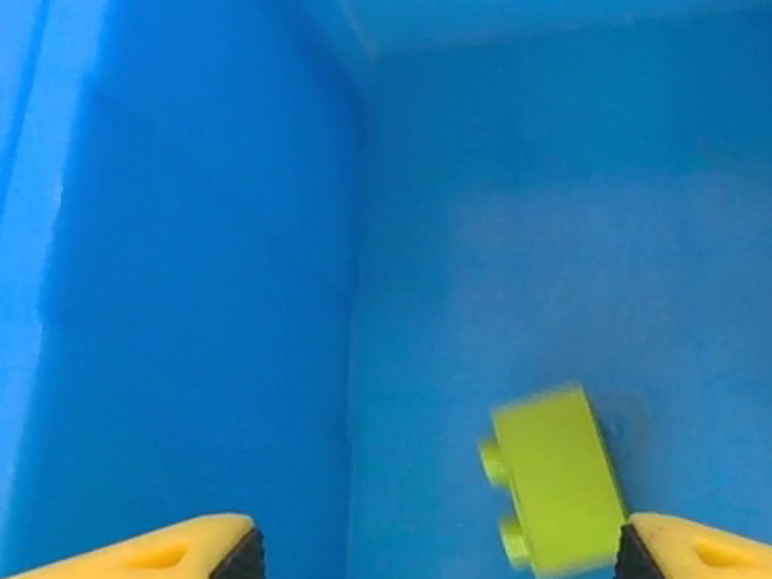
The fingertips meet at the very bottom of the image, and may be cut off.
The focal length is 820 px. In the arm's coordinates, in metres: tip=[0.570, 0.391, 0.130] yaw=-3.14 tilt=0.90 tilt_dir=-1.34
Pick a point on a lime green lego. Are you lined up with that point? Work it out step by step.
Lime green lego: pixel (546, 449)
Where the gripper would land if lowered straight down: (534, 568)
Offset right in the picture ≈ 0.004 m
Offset up in the picture ≈ 0.021 m
Picture right, in the arm's axes = (cos(yaw), sin(yaw)) = (cos(-3.14), sin(-3.14)) = (-1.000, -0.002)
Picture up, in the arm's axes = (-sin(yaw), cos(yaw)) = (0.002, -1.000)
Move = offset right × picture right + offset up × picture up = 0.004 × (-1.000, -0.002) + 0.021 × (0.002, -1.000) = (-0.004, -0.021) m
Target = tip + move = (0.570, 0.391) + (-0.004, -0.021) = (0.566, 0.370) m
Distance to move = √((-0.004)² + (-0.021)²) = 0.021 m
Lined up (within 0.02 m)? 0.021 ≥ 0.02, so no
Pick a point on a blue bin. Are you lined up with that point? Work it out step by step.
Blue bin: pixel (252, 114)
Where the gripper would land if lowered straight down: (534, 568)
Offset right in the picture ≈ -0.047 m
Offset up in the picture ≈ 0.085 m
Picture right, in the arm's axes = (cos(yaw), sin(yaw)) = (cos(-3.14), sin(-3.14)) = (-1.000, -0.002)
Picture up, in the arm's axes = (-sin(yaw), cos(yaw)) = (0.002, -1.000)
Move = offset right × picture right + offset up × picture up = -0.047 × (-1.000, -0.002) + 0.085 × (0.002, -1.000) = (0.047, -0.085) m
Target = tip + move = (0.570, 0.391) + (0.047, -0.085) = (0.617, 0.306) m
Distance to move = √(0.047² + (-0.085)²) = 0.097 m
Lined up (within 0.02 m)? 0.097 ≥ 0.02, so no
